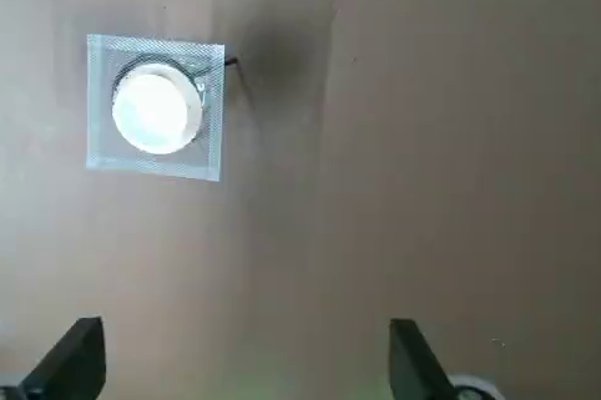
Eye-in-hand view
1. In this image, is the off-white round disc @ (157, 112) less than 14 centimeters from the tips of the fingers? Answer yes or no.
no
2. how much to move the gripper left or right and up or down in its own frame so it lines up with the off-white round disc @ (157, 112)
left: 9.8 centimeters, up: 6.0 centimeters
